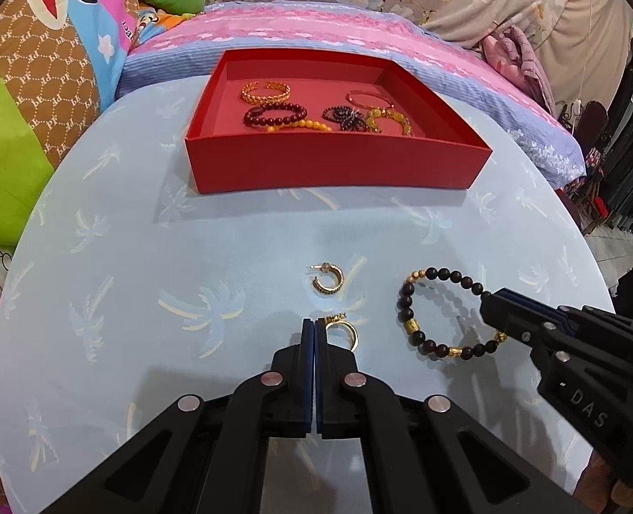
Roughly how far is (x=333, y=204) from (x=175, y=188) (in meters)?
0.121

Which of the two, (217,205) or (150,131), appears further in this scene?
(150,131)

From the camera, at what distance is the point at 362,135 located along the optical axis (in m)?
0.158

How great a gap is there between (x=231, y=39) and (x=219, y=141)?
1.200 feet

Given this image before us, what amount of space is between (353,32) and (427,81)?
254 mm

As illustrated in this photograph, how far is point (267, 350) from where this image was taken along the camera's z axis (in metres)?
0.130

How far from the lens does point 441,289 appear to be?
16.3 cm

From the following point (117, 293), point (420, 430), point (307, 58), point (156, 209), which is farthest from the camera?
point (307, 58)

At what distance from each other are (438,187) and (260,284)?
0.563 ft

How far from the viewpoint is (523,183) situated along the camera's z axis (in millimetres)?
260

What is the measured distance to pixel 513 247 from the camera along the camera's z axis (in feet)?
0.637

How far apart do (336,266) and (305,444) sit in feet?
0.331

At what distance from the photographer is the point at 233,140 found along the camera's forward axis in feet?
0.477

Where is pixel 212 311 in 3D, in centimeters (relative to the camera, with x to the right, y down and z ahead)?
(-5.6, 3.0, 13.7)

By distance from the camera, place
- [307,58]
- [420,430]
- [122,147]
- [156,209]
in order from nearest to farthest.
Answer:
[420,430] → [156,209] → [122,147] → [307,58]

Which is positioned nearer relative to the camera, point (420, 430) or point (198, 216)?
point (420, 430)

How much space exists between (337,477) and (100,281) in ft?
0.588

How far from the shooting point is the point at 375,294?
15.5 cm

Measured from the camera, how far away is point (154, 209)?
6.59 inches

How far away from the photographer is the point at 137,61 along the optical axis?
29.1 centimetres

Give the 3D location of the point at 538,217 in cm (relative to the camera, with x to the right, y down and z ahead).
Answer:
(25.6, -4.6, 22.9)

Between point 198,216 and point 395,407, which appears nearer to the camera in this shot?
point 395,407

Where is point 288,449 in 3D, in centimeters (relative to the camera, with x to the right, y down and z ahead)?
(-1.3, 9.2, 10.4)
